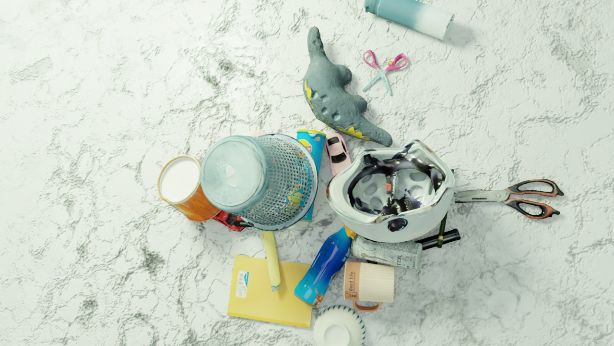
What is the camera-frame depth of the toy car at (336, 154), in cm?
105.2
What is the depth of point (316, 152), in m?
0.999
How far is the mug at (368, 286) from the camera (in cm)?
97.0
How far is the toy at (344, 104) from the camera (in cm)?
105.5
